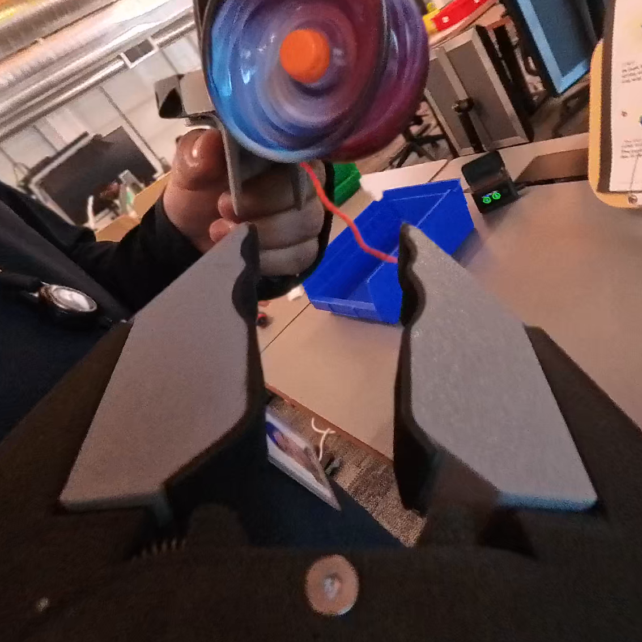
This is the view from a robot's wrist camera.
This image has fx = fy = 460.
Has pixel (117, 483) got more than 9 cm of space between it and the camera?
No.
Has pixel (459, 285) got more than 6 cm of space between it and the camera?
Yes.
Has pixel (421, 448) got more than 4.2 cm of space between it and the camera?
Yes.
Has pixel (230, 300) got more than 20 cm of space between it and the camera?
No.
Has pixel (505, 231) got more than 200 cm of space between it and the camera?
No.
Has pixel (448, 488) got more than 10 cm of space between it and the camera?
No.
